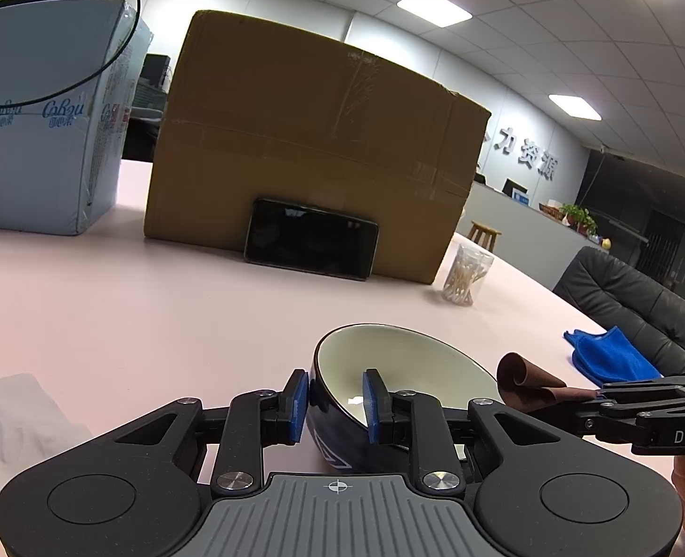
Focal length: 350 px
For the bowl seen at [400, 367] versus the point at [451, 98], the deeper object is the point at [451, 98].
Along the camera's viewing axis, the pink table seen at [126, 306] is 9.8 inches out.
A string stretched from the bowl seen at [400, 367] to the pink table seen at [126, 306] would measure 8.6 inches.
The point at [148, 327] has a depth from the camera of 9.3 inches.
